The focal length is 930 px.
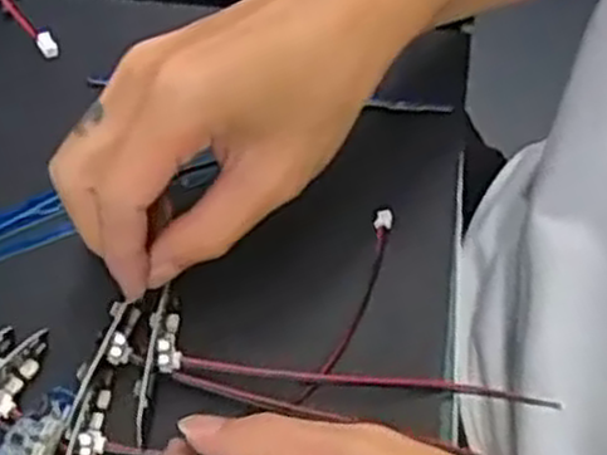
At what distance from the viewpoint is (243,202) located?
32.0 centimetres

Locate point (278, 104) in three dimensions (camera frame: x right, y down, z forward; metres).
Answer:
(-0.008, -0.040, 0.304)

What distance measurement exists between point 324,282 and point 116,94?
0.121m

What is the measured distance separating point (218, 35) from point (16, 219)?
0.138 metres

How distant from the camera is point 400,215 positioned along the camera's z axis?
0.392m

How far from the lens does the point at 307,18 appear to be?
31.1 cm

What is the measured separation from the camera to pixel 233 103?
0.294m

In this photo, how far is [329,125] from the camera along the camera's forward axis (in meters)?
0.319

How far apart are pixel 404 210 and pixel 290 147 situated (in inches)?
3.73

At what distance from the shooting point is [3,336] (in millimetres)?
345

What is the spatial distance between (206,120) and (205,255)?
5.6 centimetres

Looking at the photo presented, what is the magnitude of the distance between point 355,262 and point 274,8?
116 mm

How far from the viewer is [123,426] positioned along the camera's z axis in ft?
1.110

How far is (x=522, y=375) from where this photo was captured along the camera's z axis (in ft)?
1.471

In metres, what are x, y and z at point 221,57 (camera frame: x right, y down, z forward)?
(-0.026, -0.053, 0.292)

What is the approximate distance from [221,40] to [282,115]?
1.21 inches

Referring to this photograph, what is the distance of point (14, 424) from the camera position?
335 millimetres

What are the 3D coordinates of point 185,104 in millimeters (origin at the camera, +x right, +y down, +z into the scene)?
(-37, -38, 288)
